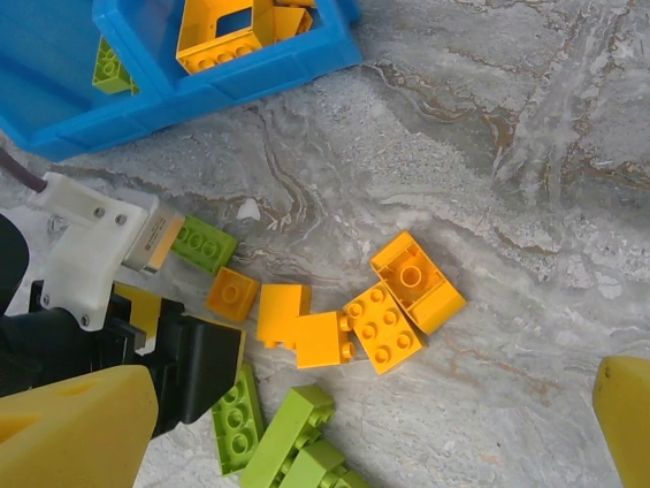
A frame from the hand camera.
> How much left-right adjustment before the fingers are lined up with the studded green brick at column 307, row 408 in centimetres?
3.7 to the left
> Still short of the studded green brick at column 307, row 408 after the jaws advance 5 centimetres straight ahead? Reply YES or NO.
YES.
